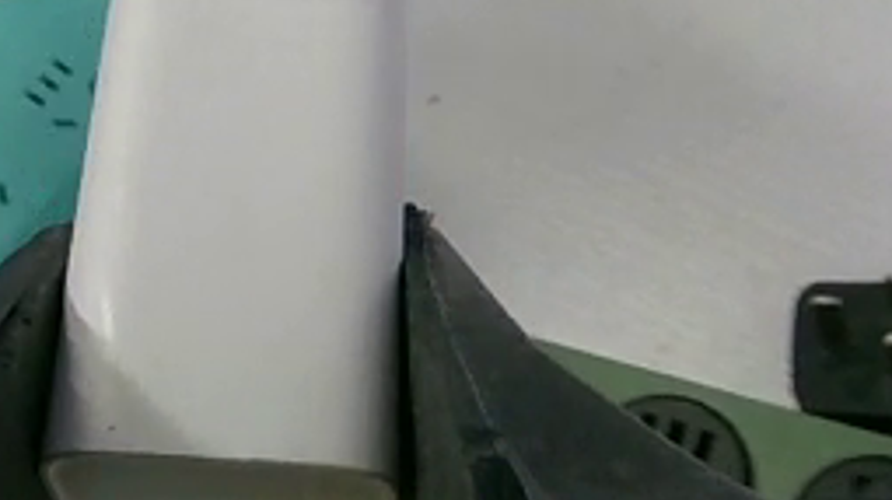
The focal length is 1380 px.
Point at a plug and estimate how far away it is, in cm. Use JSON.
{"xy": [872, 340], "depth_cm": 30.5}
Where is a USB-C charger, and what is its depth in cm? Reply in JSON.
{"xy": [222, 442], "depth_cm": 11.3}
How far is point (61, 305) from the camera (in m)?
0.126
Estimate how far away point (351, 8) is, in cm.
13.5
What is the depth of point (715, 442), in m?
0.295
